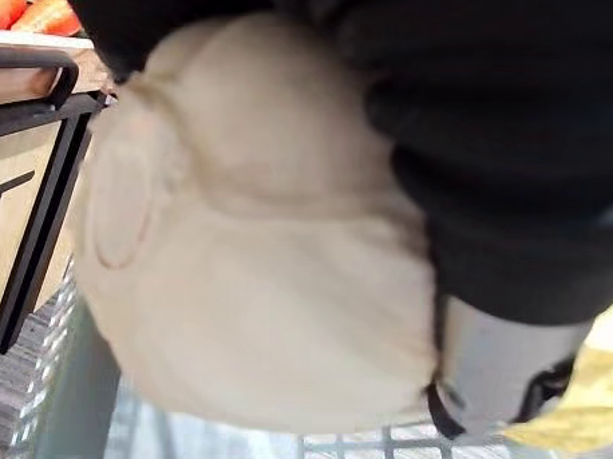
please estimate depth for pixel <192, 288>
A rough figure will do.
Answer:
approx. 92 mm
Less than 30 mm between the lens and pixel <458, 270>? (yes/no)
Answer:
no
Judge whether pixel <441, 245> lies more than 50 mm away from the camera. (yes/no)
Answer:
yes
